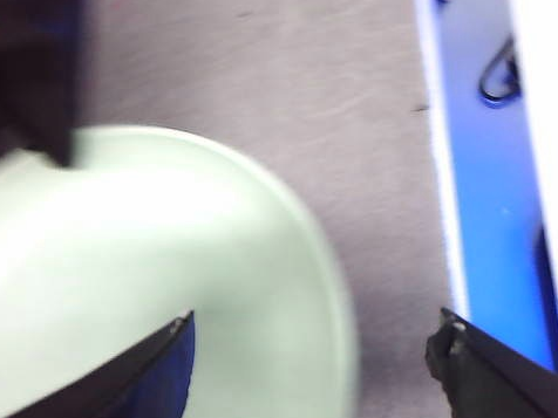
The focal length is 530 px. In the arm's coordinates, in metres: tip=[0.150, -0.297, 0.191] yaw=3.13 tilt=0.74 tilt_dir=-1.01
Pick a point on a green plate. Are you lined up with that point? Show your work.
Green plate: pixel (63, 264)
Going straight down, the gripper lands at: (464, 341)
Gap right in the picture ≈ -0.145 m
Gap up in the picture ≈ 0.034 m
Picture right, in the arm's axes = (cos(yaw), sin(yaw)) = (cos(3.13), sin(3.13)) = (-1.000, 0.012)
Picture up, in the arm's axes = (-sin(yaw), cos(yaw)) = (-0.012, -1.000)
Move = gap right × picture right + gap up × picture up = -0.145 × (-1.000, 0.012) + 0.034 × (-0.012, -1.000) = (0.145, -0.036) m
New position = tip + move = (0.150, -0.297) + (0.145, -0.036) = (0.295, -0.333) m
Length of the move = √(0.145² + (-0.036)²) = 0.149 m
Lined up (within 0.02 m)? 0.149 ≥ 0.02, so no
